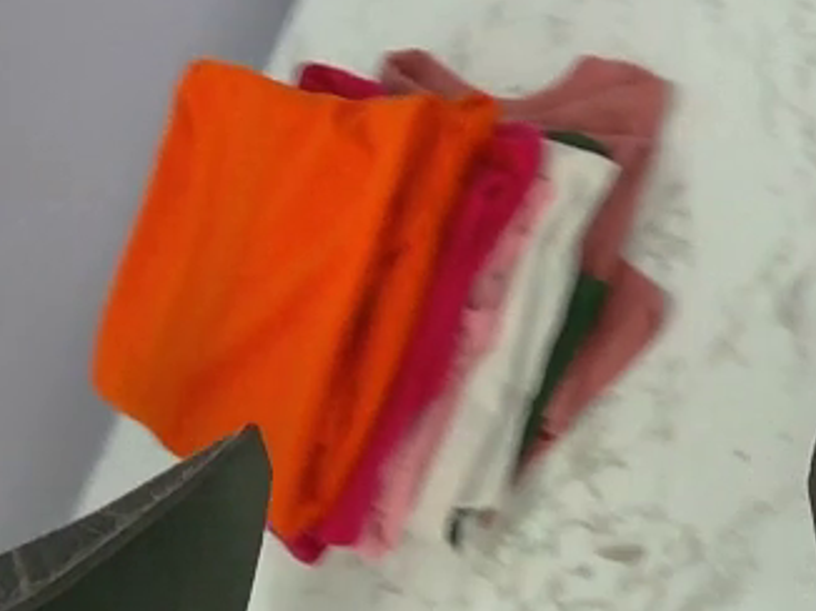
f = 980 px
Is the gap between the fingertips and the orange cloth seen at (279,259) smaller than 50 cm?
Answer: yes
